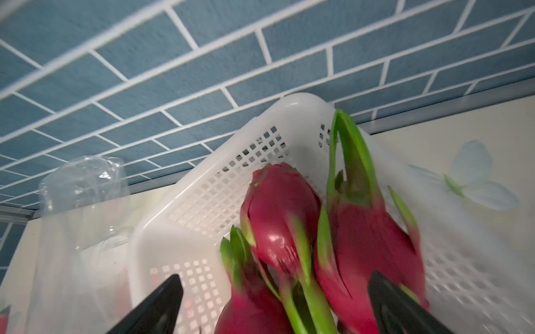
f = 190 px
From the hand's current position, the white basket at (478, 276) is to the right.
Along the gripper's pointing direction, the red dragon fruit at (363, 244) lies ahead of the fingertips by 1.6 inches.
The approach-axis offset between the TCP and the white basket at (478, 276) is 1.0 inches.
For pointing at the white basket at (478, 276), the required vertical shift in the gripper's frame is down.
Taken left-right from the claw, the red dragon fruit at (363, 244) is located 2.6 inches right.
